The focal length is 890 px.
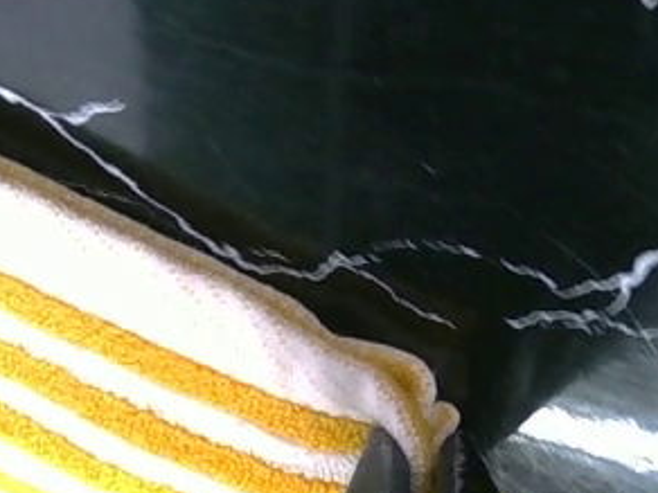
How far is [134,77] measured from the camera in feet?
0.427

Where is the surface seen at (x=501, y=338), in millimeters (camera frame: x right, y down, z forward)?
(26, 14, 132)

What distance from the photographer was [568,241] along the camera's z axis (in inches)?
4.72

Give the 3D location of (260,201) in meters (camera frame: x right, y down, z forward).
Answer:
(-0.010, -0.006, 0.134)

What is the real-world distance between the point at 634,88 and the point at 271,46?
4.7cm

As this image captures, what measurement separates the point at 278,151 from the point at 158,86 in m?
0.019

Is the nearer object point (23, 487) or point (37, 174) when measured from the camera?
point (37, 174)

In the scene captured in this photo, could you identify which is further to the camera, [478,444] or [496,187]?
[478,444]

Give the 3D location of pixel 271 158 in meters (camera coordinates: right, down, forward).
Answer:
(-0.008, -0.012, 0.129)

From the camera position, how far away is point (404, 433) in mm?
136

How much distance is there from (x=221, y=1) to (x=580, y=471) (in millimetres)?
90

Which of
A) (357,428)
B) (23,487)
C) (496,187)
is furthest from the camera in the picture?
(23,487)

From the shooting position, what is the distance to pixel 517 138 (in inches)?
4.53

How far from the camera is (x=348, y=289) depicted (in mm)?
137

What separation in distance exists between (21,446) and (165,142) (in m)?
0.069

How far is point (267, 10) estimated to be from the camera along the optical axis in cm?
11.8

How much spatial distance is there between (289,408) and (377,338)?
0.061ft

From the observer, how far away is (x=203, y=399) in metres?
0.148

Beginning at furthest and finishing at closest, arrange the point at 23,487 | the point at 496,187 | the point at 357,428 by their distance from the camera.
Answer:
the point at 23,487 → the point at 357,428 → the point at 496,187

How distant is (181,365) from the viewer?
0.146m

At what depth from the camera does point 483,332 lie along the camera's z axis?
0.434 ft

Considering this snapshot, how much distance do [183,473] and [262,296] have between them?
3.9 cm
